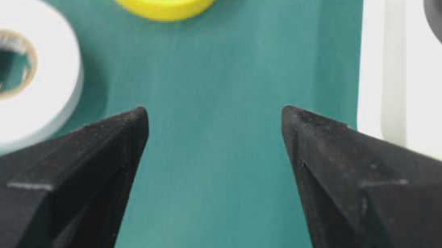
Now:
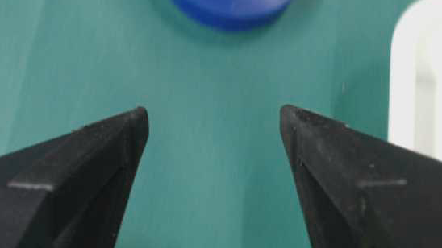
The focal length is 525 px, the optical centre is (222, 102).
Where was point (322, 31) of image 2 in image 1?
out of view
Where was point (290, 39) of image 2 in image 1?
out of view
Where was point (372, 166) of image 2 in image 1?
on the gripper
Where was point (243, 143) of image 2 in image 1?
out of view
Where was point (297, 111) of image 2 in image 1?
on the gripper
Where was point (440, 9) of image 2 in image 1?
out of view
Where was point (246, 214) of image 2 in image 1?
out of view
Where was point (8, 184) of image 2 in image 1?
on the gripper
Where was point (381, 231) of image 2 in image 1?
on the gripper
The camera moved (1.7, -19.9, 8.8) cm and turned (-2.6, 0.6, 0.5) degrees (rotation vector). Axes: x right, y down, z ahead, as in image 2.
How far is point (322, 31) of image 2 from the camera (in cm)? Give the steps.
In image 1: out of view, so can't triangulate
Depth ≈ 26.9 cm
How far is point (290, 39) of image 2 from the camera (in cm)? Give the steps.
In image 1: out of view, so can't triangulate
Depth ≈ 26.5 cm
